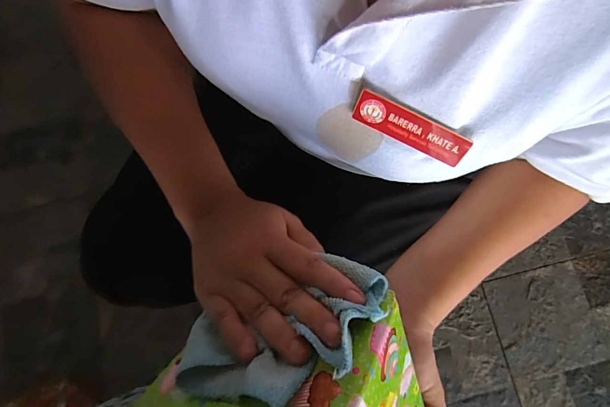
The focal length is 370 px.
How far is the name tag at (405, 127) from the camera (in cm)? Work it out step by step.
Endpoints: (356, 100), (465, 154)
Actual span ≈ 7.1 cm
Span in the image = √((465 - 356)² + (154 - 100)²) = 122 px
Depth = focal length × actual span / span in the image = 370 × 7.1 / 122 = 21.5 cm
